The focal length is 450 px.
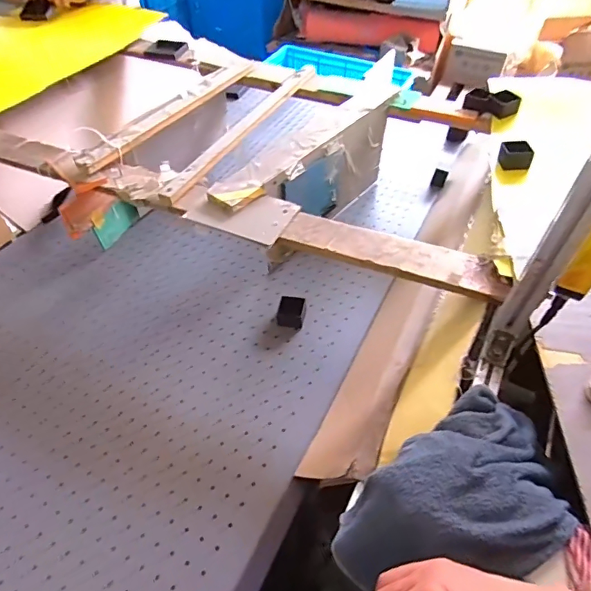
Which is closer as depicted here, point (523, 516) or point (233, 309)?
point (523, 516)

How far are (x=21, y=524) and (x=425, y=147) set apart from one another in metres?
1.249

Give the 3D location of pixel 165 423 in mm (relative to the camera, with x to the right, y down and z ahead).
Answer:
(-209, 205, 720)

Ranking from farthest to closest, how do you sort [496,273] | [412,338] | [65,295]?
1. [65,295]
2. [412,338]
3. [496,273]

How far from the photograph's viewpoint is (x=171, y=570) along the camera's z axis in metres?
0.582

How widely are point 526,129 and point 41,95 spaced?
1.158 m

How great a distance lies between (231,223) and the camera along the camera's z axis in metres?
0.752

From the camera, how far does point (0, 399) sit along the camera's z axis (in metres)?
0.743

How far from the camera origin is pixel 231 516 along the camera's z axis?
627 mm

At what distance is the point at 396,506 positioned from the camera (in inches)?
17.24

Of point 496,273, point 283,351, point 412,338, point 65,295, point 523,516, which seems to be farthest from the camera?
point 65,295

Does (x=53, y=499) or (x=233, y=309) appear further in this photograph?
(x=233, y=309)

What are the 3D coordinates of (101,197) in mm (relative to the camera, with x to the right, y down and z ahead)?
(-376, -190, 872)

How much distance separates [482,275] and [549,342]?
14.5 centimetres

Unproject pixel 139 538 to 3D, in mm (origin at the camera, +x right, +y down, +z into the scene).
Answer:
(-210, 327, 607)

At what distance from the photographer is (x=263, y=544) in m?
0.609

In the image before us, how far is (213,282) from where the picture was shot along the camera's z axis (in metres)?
0.935

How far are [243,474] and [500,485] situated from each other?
1.216ft

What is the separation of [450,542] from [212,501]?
0.358 meters

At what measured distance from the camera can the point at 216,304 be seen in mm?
893

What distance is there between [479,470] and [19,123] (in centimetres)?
126.7

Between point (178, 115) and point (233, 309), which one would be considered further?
point (178, 115)

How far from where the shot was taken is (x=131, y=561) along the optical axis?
0.589m
